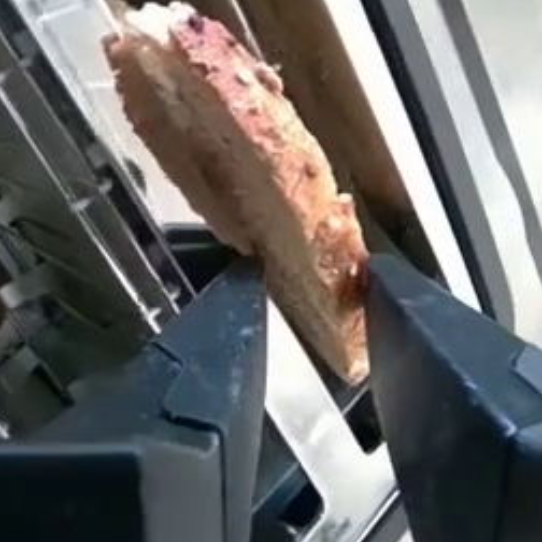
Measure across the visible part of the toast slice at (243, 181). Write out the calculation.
True size: about 2.1 cm
Edge pixels: (200, 214), (309, 132)
Apparent size = sqrt((309 - 200)^2 + (214 - 132)^2) = 136 px
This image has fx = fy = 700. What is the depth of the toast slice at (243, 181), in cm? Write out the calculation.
Depth = focal length * true size / apparent size = 700 * 2.1 / 136 = 10.8 cm
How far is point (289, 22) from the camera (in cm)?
13.1
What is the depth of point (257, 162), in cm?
9.8
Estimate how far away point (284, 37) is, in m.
0.13
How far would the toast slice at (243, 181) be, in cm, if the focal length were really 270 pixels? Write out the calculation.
Depth = focal length * true size / apparent size = 270 * 2.1 / 136 = 4.2 cm
